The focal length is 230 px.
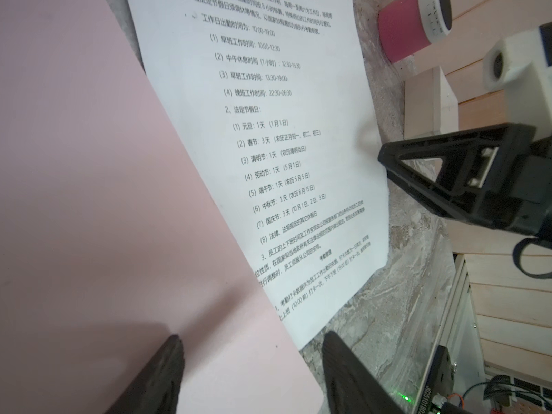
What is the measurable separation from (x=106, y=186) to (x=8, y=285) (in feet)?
0.135

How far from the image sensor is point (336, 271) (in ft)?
0.667

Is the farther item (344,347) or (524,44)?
(524,44)

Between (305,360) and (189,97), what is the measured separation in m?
0.180

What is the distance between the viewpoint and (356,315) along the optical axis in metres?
0.223

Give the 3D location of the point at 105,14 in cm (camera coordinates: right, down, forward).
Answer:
(-7.2, -7.6, 9.2)

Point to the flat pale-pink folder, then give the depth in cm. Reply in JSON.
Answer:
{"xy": [52, 179], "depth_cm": 7.2}

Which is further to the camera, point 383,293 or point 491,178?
point 383,293

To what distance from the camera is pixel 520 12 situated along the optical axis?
0.363 metres

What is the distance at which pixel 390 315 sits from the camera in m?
0.275

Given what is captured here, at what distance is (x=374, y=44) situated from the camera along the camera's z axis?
29.0cm

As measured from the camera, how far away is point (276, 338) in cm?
13.5

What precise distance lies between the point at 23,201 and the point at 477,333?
750mm

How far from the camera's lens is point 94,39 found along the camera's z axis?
0.291ft

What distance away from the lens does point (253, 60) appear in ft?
0.503

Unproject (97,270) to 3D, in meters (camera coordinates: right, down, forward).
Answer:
(-0.067, 0.022, 0.079)

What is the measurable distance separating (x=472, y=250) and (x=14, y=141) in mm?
664

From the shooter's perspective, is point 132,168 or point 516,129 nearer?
point 132,168
